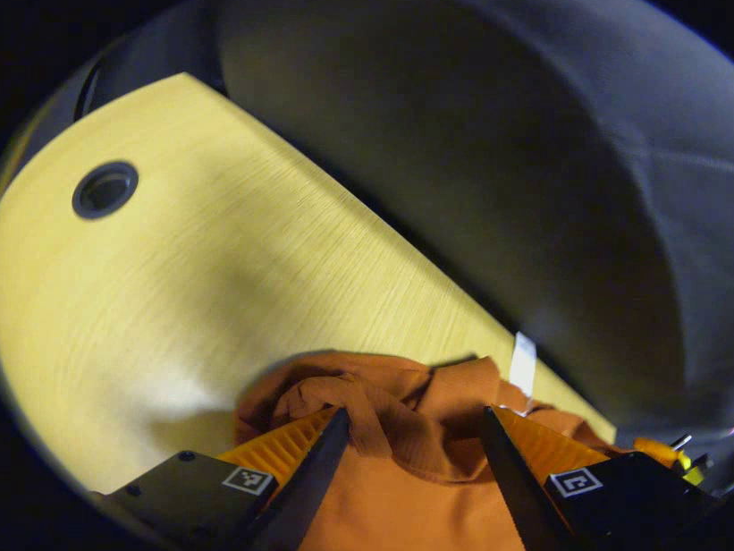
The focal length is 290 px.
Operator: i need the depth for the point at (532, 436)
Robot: Approximately 8.6 cm.
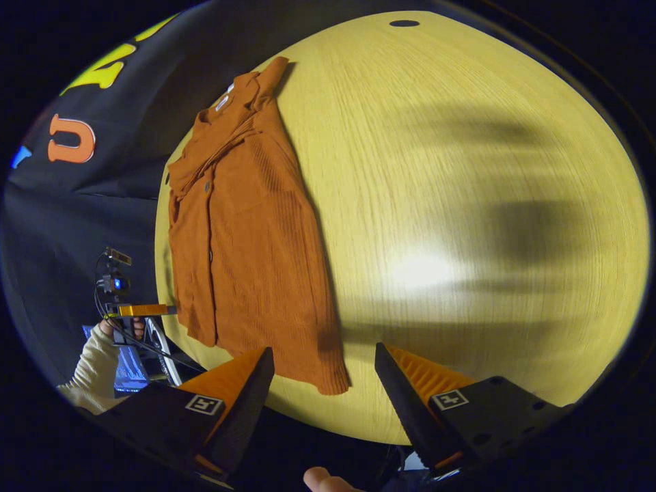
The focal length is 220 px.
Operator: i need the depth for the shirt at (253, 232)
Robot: Approximately 24.2 cm.
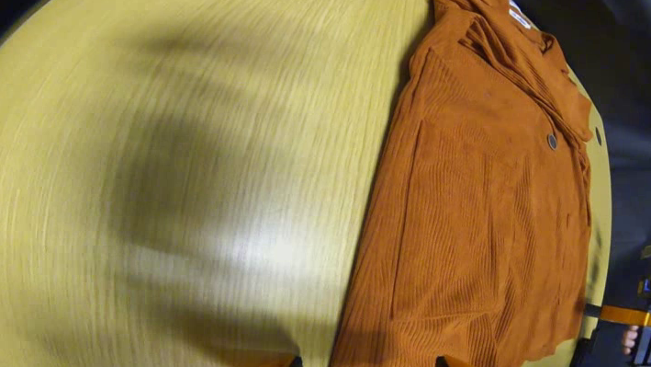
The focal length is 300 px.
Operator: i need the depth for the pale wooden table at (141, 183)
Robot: Approximately 11.6 cm.
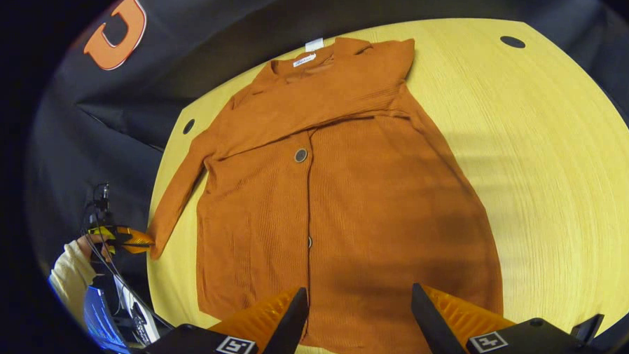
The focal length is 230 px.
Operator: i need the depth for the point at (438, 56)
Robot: Approximately 30.2 cm.
